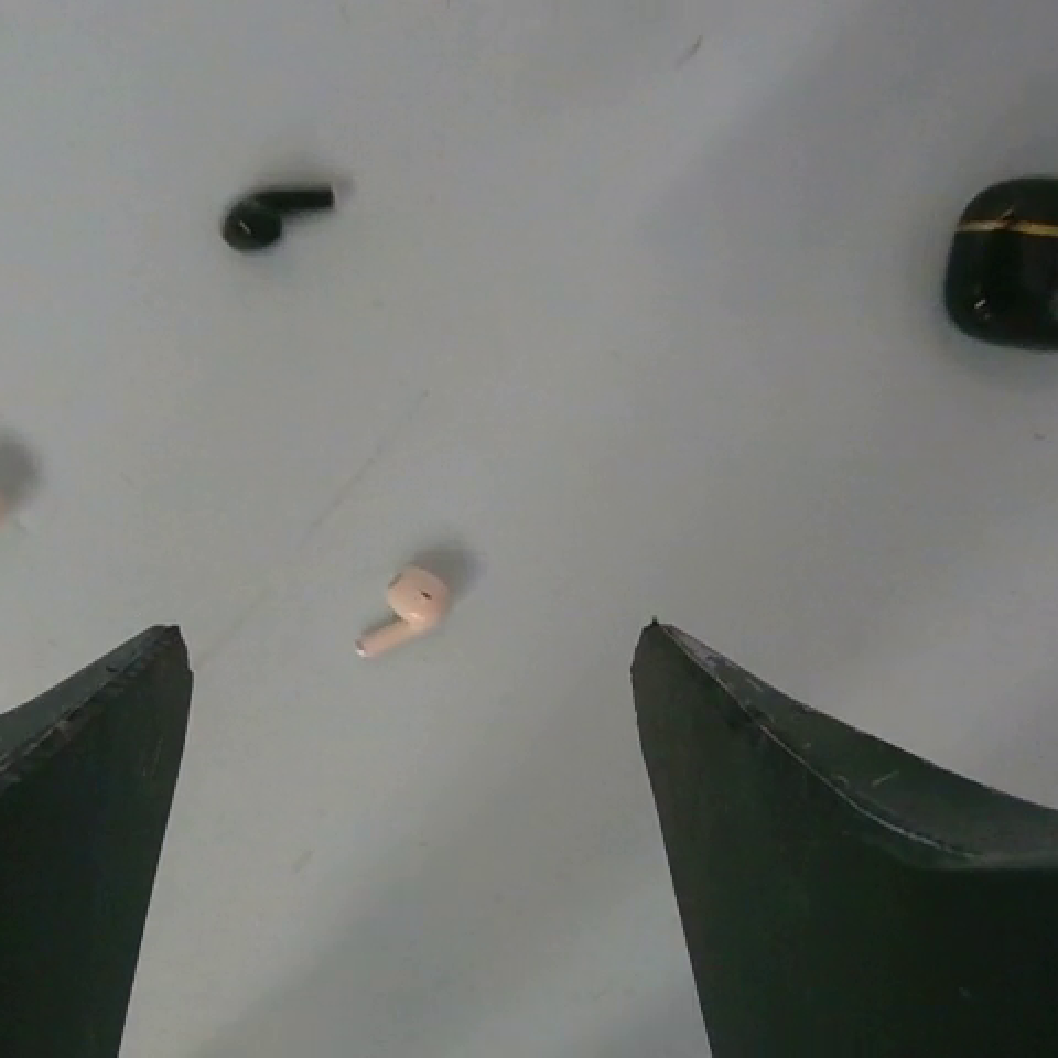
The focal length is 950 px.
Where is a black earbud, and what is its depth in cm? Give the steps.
Location: (252, 221)
Edges: (226, 242), (309, 188)
Apparent size = sqrt((309 - 226)**2 + (242 - 188)**2) = 99 px
Real size ~ 2.6 cm
Distance = focal length * real size / apparent size = 950 * 2.6 / 99 = 24.9 cm
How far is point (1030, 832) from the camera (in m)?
0.07
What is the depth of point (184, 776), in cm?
28.4
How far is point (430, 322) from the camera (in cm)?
26.0
